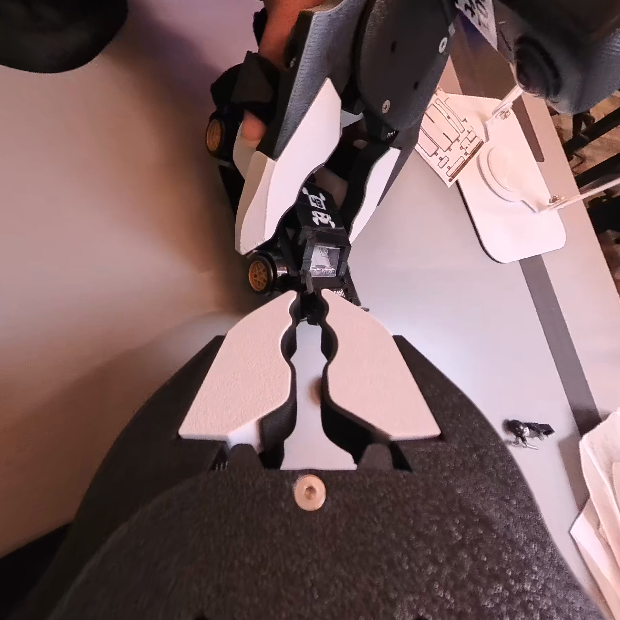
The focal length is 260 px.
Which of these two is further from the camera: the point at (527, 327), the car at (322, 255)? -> point at (527, 327)
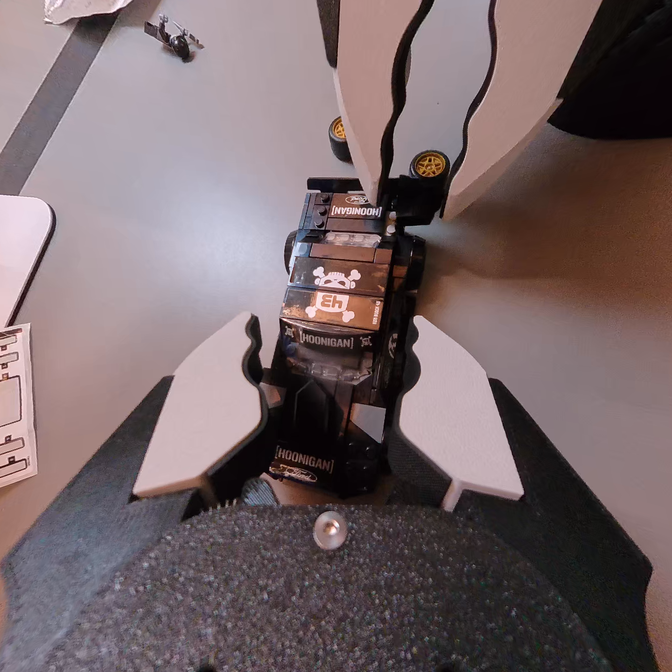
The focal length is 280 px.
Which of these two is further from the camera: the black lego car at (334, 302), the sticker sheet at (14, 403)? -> sticker sheet
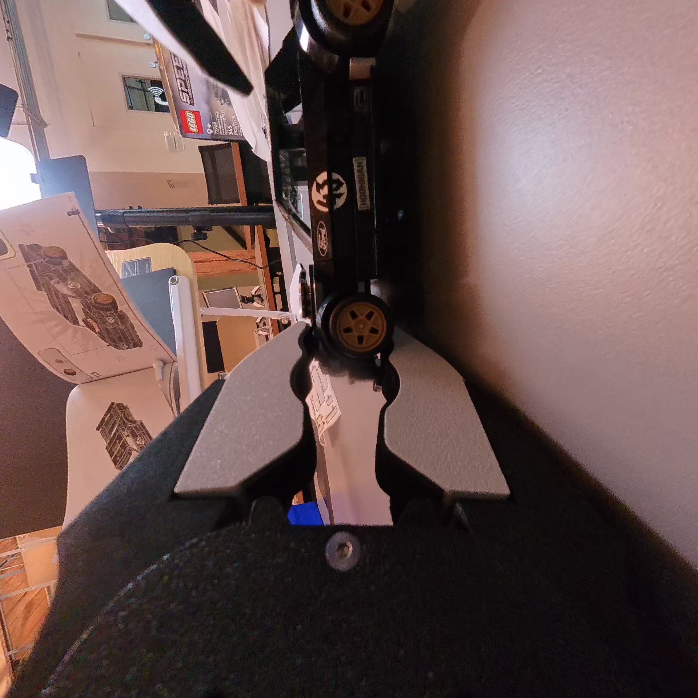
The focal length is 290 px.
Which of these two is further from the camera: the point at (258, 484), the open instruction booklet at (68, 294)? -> open instruction booklet at (68, 294)
